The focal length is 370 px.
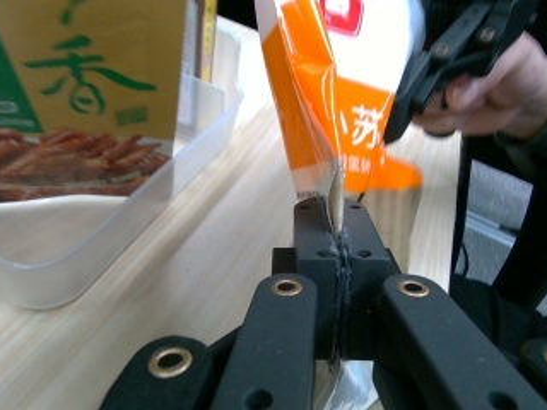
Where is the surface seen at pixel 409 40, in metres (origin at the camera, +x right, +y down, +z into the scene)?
(0.066, -0.080, 0.175)

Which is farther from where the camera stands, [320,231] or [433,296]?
[320,231]

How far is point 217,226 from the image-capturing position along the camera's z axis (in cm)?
27.2

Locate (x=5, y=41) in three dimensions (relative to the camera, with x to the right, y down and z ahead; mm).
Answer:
(-89, -55, 129)

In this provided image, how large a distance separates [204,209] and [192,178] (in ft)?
0.103

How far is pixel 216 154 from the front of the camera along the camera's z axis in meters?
0.328

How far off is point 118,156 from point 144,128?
0.090ft

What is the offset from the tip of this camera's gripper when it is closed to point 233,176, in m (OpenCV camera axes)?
(-0.049, -0.031, 0.201)

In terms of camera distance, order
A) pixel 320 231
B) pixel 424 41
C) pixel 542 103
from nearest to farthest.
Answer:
pixel 320 231 < pixel 424 41 < pixel 542 103

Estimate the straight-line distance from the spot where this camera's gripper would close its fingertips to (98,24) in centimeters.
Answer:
10.5

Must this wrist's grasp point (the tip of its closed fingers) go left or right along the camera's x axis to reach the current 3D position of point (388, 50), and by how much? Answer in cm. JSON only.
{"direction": "right", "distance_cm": 3.7}

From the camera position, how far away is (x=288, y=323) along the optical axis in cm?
6.2

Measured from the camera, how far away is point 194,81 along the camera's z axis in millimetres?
292

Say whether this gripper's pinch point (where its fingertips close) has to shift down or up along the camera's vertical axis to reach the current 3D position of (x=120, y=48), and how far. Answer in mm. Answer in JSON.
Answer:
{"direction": "up", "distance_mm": 67}

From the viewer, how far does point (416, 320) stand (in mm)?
62

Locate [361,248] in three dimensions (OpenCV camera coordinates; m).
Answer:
(0.021, 0.010, 0.086)

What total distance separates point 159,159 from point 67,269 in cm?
8.1

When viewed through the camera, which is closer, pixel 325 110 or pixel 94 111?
pixel 325 110

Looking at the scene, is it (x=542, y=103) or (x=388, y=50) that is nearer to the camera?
(x=388, y=50)

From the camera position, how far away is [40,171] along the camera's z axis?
203 mm

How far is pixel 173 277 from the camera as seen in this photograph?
9.26 inches

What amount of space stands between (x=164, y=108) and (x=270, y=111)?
229mm

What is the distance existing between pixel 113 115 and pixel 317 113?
11.5cm

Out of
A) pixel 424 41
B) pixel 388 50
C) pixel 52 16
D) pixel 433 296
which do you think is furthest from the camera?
pixel 424 41

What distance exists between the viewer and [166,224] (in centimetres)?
26.4

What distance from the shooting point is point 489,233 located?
1596mm

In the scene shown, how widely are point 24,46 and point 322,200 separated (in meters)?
0.115
